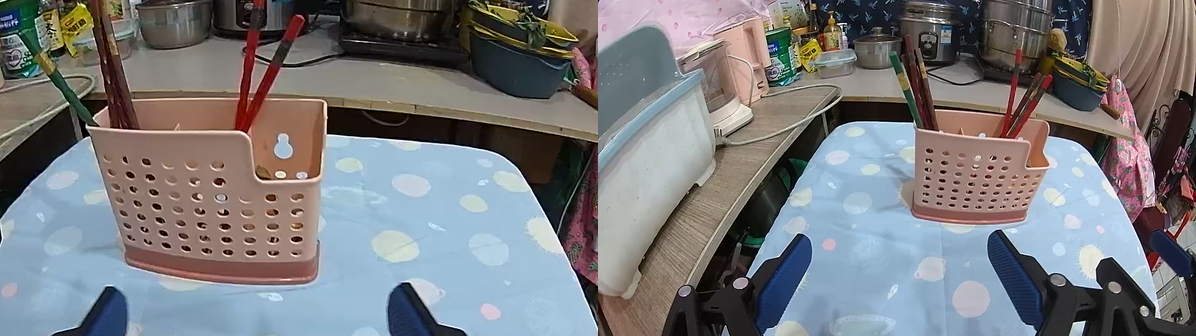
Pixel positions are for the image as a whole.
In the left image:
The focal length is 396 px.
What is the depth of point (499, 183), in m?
0.446
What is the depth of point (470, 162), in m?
0.488
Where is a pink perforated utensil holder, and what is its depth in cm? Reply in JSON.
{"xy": [220, 197], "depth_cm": 29.9}
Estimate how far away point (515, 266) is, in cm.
32.6
